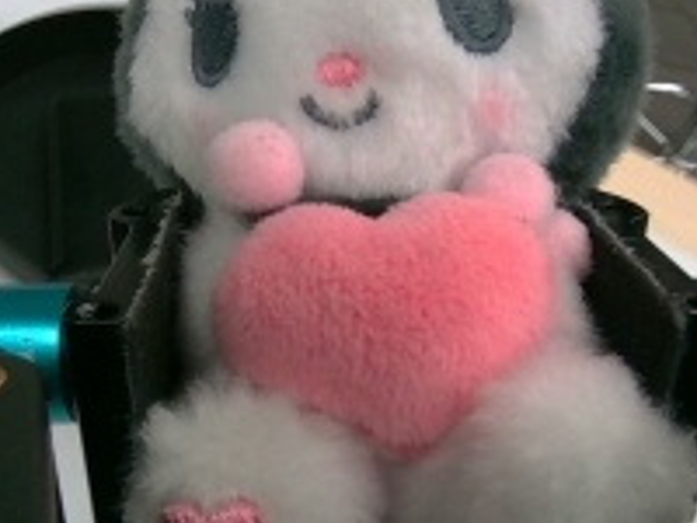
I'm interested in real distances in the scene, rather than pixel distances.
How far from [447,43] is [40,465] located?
0.221ft

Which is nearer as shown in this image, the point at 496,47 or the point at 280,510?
the point at 280,510

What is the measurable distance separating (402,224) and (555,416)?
25 millimetres

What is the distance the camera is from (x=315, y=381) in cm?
7.8

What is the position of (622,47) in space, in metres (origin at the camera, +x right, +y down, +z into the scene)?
(0.036, -0.028, 0.103)

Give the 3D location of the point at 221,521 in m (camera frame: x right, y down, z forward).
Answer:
(-0.013, 0.025, 0.073)

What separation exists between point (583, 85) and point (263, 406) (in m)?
0.060

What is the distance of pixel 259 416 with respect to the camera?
0.258 ft

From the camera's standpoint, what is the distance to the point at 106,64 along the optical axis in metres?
0.380

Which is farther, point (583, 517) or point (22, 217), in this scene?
point (22, 217)

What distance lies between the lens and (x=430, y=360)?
75mm

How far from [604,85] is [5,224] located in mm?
284

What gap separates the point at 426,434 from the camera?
77mm

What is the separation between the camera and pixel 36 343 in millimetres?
81

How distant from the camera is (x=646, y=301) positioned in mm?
89

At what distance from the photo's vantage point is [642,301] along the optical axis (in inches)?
3.54

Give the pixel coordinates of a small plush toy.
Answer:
(392, 217)
